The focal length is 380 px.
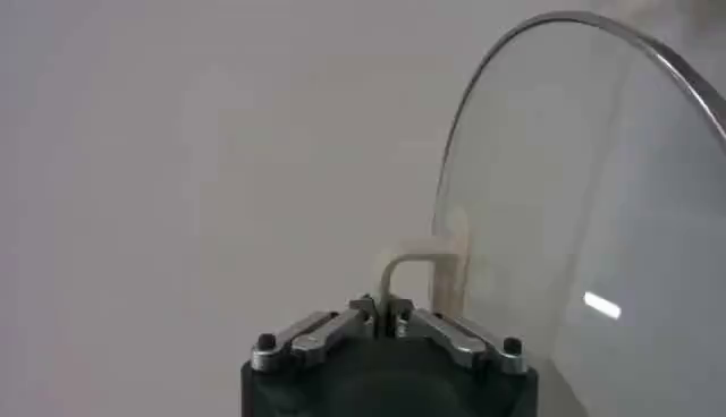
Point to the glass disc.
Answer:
(613, 227)

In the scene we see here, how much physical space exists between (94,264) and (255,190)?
0.33m

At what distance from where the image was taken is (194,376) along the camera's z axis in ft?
2.22

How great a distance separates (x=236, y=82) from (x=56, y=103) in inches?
12.16

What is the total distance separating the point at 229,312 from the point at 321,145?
0.33 metres

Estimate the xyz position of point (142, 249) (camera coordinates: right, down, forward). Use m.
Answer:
(-0.373, 0.070, 0.636)

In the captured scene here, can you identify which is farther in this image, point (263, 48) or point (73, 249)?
point (73, 249)

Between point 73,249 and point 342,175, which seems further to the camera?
point 73,249

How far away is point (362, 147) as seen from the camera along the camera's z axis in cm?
55.8

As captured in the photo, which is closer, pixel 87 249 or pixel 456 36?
pixel 456 36

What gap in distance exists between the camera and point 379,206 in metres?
0.57

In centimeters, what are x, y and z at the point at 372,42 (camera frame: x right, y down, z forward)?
(1.7, -23.4, 52.4)

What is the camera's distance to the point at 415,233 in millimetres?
577

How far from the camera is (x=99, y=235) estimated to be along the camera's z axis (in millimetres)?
639

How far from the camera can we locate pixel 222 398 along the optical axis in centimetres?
68.0

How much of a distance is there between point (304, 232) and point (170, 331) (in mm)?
316

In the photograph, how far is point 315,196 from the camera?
582 millimetres

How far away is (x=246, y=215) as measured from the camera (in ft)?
1.98
